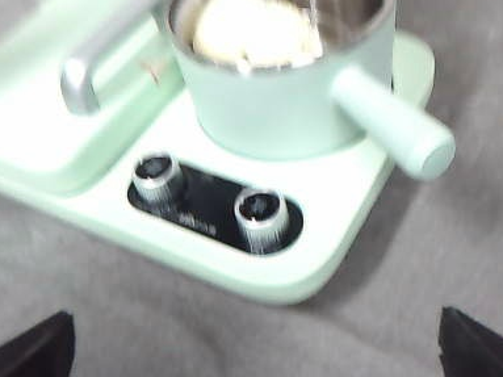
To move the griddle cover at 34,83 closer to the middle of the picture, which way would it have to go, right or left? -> Right.
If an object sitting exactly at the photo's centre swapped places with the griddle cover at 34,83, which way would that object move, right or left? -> Left.
